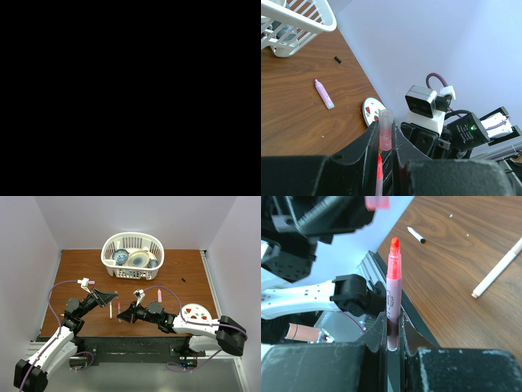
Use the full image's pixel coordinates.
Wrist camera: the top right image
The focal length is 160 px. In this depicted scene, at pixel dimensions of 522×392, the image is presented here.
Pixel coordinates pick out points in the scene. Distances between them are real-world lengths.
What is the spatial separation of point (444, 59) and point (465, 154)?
0.526m

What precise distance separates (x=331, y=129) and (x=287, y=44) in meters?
0.237

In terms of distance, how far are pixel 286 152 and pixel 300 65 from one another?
0.261m

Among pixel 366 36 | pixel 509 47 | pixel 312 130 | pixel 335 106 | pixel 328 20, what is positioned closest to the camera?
pixel 312 130

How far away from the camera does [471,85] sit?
0.730 metres

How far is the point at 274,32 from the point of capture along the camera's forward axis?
31.3 centimetres

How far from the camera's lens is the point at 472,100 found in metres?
0.741

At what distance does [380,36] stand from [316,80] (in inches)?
18.59

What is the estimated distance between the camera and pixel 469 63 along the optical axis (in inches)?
28.22

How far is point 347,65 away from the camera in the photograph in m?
0.704

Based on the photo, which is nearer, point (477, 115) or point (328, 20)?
point (328, 20)

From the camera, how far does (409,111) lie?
255mm

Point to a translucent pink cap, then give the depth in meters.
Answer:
(386, 130), 0.141 meters

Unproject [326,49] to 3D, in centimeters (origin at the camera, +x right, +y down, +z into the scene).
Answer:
(-26.6, -19.7, 62.2)

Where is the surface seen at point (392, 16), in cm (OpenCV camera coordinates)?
(-0.8, -41.1, 79.0)

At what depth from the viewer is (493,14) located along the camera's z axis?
65.2 centimetres

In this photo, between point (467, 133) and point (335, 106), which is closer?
point (467, 133)

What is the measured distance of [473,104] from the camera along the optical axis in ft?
2.433
